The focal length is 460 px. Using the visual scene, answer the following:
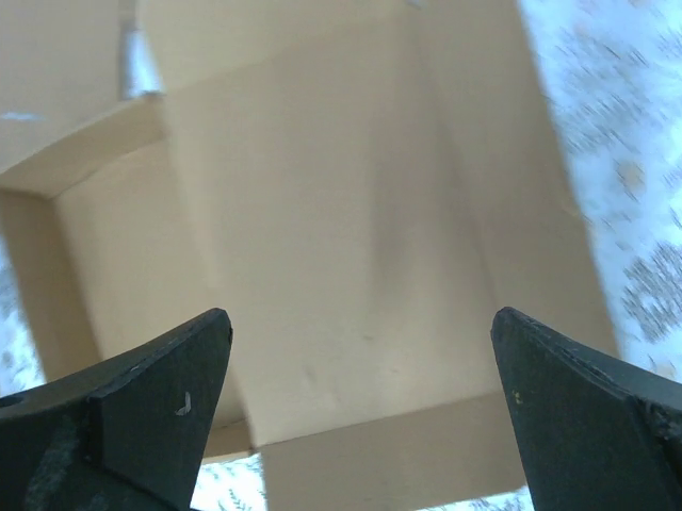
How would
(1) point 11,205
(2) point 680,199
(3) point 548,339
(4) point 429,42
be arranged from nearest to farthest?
1. (3) point 548,339
2. (2) point 680,199
3. (4) point 429,42
4. (1) point 11,205

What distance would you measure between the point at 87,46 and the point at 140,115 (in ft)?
0.41

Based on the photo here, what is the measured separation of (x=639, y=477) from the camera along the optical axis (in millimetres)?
68

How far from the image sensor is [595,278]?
270 mm

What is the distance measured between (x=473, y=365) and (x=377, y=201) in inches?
4.96

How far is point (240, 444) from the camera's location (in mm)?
333

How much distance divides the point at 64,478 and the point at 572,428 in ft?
0.30

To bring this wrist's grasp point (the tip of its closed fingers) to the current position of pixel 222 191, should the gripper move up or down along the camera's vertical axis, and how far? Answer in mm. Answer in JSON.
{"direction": "up", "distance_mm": 63}

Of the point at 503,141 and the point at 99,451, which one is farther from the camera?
the point at 503,141

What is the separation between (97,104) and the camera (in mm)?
423

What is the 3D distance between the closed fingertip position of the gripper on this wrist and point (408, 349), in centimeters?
16.0

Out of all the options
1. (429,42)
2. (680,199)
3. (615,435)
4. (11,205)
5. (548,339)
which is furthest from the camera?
(11,205)

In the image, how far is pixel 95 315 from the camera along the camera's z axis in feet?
1.50

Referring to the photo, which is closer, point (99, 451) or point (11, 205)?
point (99, 451)

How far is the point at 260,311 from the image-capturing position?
302 mm

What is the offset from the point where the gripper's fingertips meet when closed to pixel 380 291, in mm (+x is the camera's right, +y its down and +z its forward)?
(20, 4, 154)

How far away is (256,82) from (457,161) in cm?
14.4

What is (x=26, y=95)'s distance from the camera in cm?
46.7

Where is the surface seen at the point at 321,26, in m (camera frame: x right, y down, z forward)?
(-0.013, -0.159, 0.320)

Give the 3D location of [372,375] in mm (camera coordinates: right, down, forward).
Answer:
(21, 77, 296)

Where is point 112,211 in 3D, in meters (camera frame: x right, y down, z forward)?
(-0.210, -0.041, 0.434)

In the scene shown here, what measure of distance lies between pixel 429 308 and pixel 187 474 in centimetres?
21.6

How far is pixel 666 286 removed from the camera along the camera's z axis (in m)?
0.25

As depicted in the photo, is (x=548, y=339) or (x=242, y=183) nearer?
(x=548, y=339)

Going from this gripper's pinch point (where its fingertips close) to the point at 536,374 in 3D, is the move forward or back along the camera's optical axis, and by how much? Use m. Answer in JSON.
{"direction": "back", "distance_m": 0.040}

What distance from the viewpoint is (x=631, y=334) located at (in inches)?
10.38

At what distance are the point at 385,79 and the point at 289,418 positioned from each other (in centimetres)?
23.5
